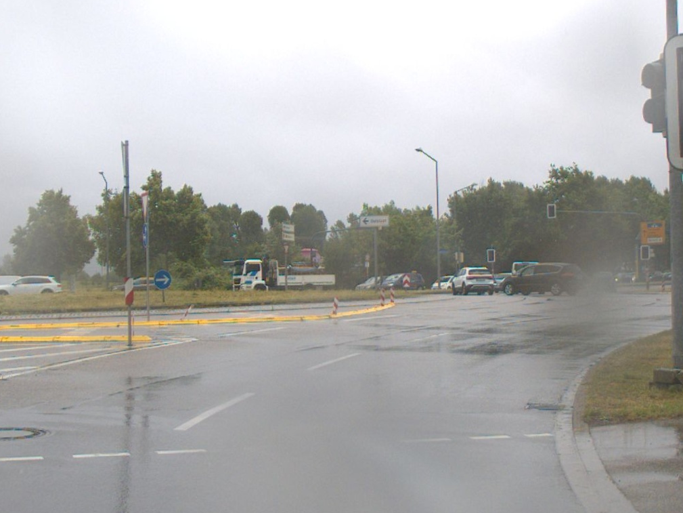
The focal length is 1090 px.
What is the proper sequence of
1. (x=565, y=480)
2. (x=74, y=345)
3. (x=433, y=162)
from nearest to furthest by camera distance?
1. (x=565, y=480)
2. (x=74, y=345)
3. (x=433, y=162)

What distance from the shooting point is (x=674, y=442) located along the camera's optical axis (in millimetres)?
9398

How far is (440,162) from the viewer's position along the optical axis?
45.5m

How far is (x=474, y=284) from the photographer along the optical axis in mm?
63392

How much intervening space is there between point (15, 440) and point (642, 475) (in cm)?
533

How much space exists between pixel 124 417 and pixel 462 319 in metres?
11.0

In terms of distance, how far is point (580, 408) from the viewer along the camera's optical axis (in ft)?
38.2

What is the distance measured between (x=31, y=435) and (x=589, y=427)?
5.33 metres

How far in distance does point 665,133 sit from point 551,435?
3.02m

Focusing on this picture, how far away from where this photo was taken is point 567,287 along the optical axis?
187 feet

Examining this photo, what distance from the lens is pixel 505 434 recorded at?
402 inches

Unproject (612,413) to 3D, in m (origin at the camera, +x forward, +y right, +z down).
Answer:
(11.10, 2.74, 1.51)

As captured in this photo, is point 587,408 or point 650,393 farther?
point 650,393

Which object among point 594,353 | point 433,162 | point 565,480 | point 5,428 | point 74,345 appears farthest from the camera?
point 433,162

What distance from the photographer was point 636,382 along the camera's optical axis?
13.3 meters

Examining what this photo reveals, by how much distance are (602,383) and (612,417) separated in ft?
7.84

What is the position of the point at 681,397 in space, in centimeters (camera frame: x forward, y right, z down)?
(1213, 375, 148)

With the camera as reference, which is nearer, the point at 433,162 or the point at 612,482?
the point at 612,482

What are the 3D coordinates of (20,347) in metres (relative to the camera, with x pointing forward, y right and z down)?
(20.09, -5.94, 1.61)

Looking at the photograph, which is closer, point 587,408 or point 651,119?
point 651,119

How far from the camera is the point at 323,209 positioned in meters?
46.3

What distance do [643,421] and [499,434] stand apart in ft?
5.31

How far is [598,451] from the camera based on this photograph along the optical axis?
30.4 feet
